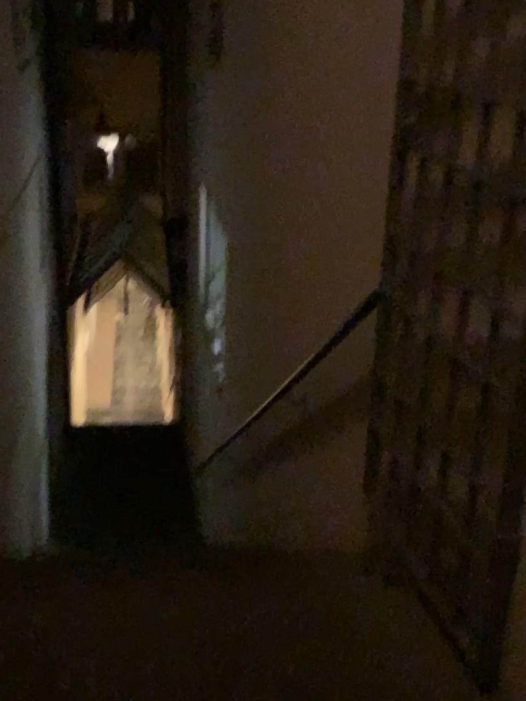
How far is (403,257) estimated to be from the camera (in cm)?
253

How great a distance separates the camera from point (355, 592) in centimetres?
249

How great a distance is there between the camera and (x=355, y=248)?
379cm

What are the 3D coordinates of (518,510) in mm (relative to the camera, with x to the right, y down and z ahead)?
(481, 303, 1917)

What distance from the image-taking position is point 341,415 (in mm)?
3945

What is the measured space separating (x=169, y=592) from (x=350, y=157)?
6.47 feet

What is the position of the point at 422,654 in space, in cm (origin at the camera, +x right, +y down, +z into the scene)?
(36, 68, 225)

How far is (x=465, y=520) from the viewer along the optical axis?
2.20m

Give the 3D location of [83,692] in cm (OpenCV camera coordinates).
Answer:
(-37, 71, 208)

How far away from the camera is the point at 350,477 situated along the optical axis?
13.0ft

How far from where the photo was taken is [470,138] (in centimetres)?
216

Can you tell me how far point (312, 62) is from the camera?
3983mm

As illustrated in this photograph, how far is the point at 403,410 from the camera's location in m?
2.53
